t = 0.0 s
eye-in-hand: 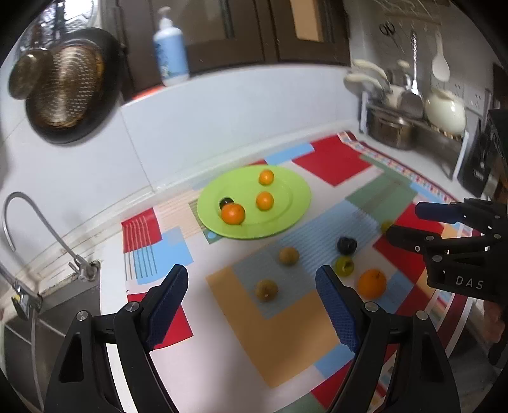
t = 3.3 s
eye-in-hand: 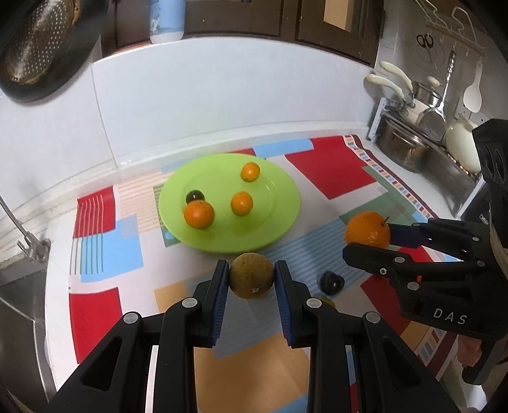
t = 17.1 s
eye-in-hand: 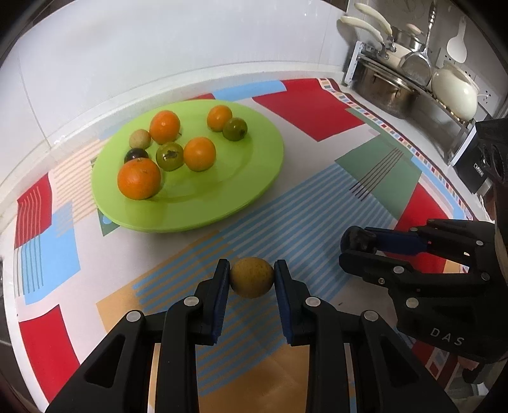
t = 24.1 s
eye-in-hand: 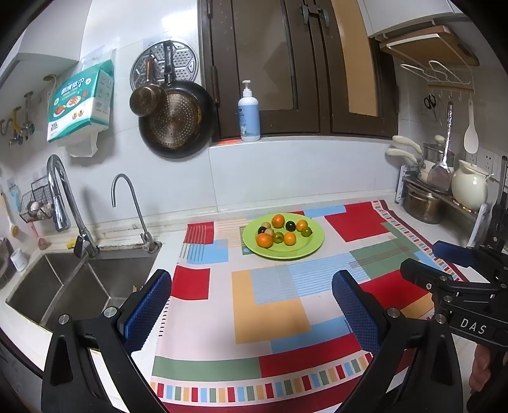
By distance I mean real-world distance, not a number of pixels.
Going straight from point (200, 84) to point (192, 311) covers 55.3 cm.
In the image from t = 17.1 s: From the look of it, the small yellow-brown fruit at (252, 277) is 10.4 cm from the camera.
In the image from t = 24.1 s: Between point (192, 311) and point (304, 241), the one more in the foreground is point (192, 311).
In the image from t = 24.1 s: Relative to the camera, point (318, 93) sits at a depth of 53.2 cm.
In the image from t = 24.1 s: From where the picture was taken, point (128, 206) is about 56.7 cm away.
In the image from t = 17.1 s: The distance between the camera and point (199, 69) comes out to 24.0 cm.
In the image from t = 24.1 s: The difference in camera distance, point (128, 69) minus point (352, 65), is -11.5 cm.
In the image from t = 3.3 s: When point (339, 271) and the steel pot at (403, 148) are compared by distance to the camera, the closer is point (339, 271).
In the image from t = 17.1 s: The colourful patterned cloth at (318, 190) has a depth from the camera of 19.1 cm.
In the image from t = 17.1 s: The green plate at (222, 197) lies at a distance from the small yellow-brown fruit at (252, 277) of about 7.9 cm.
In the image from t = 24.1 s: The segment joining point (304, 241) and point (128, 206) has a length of 57.1 cm.
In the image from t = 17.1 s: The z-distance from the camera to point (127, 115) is 21.1 cm.
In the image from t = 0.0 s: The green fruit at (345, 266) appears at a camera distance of 22.7 cm.
